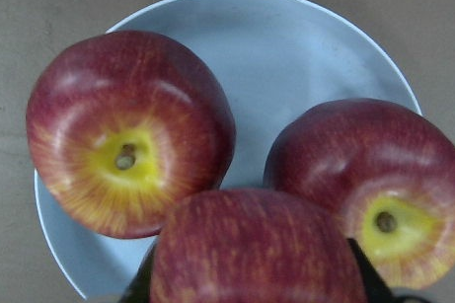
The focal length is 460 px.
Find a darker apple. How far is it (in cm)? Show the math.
Location: (129, 131)
Edge pixels: (48, 189), (207, 66)
Span in pixels = √((207 − 48)² + (189 − 66)²) = 201 px
True span ≈ 7.1 cm
Distance from the camera = focal length × true span ÷ span in pixels = 460 × 7.1 ÷ 201 = 16.2 cm
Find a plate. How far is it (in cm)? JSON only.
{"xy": [295, 58], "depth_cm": 21.3}
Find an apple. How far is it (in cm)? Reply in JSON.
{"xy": [256, 265], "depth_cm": 11.0}
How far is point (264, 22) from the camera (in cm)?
20.4
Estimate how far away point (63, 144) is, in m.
0.15
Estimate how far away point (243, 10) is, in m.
0.20
